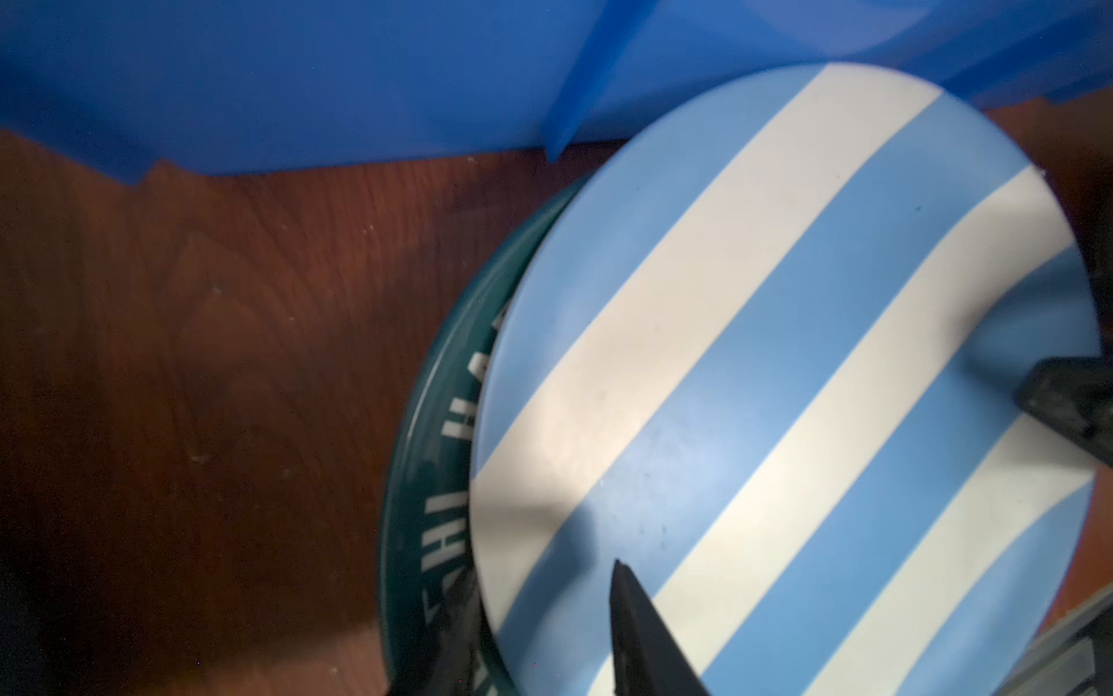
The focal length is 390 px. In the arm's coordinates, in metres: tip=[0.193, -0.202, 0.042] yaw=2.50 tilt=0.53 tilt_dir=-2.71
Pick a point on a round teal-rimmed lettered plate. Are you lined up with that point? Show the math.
Round teal-rimmed lettered plate: pixel (423, 542)
Going straight down, the gripper lands at: (543, 587)
Gap right in the image ≈ -0.028 m
Gap up in the image ≈ 0.013 m
Image right, in the arm's axes = (cos(yaw), sin(yaw)) = (cos(2.50), sin(2.50)) = (-0.801, 0.598)
Image up, in the arm's axes = (-sin(yaw), cos(yaw)) = (-0.598, -0.801)
Move = gap right * image right + gap up * image up = -0.028 * (-0.801, 0.598) + 0.013 * (-0.598, -0.801) = (0.015, -0.027) m
New position = tip + move = (0.193, -0.202) + (0.015, -0.027) = (0.208, -0.229) m
Length of the move = sqrt(0.015^2 + (-0.027)^2) = 0.031 m
Lined up (within 0.02 m)? 0.031 >= 0.02, so no
